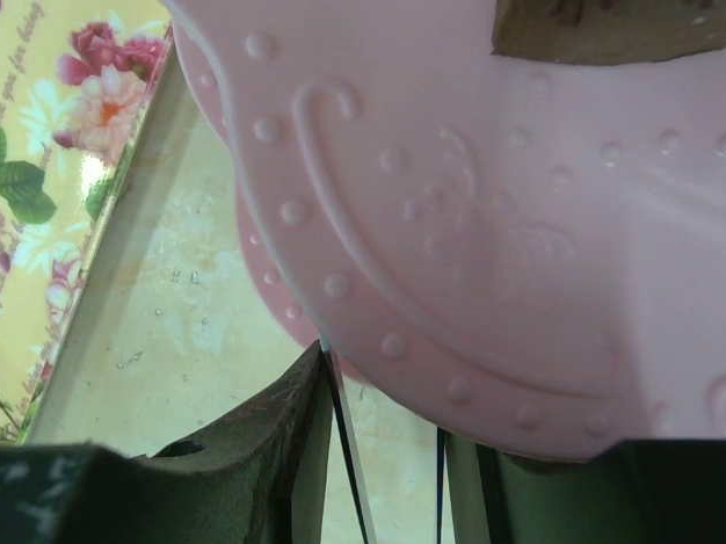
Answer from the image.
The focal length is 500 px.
Query: What's the distance between the gripper's fingertips and the floral-print tray at pixel (38, 70)? Report lengths in meters. Number only.
Result: 0.151
